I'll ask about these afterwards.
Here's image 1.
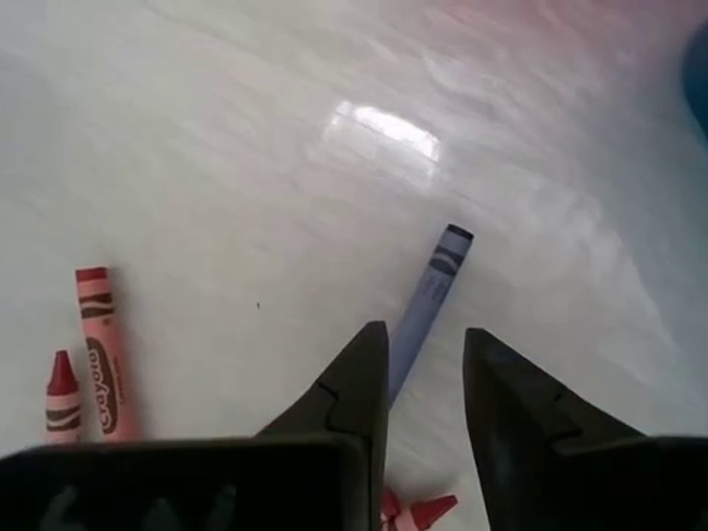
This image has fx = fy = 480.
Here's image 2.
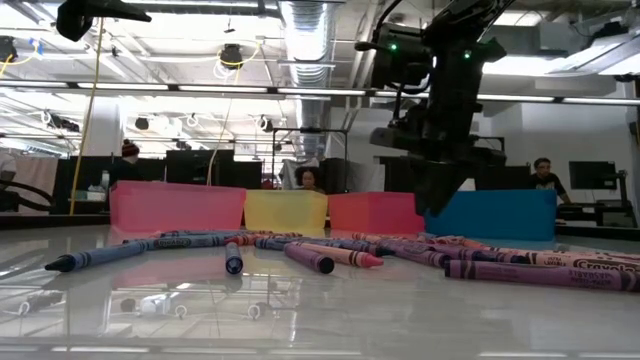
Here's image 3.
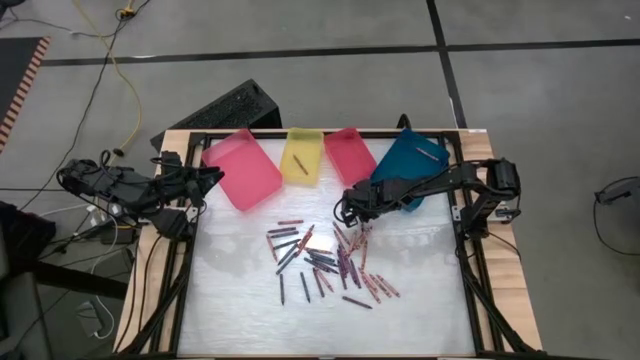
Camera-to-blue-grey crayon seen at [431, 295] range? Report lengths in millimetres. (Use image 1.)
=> 138 mm.
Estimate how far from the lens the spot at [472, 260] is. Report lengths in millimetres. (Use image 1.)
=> 143 mm.
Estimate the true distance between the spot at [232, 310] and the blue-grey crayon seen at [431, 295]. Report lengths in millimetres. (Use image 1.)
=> 65 mm.
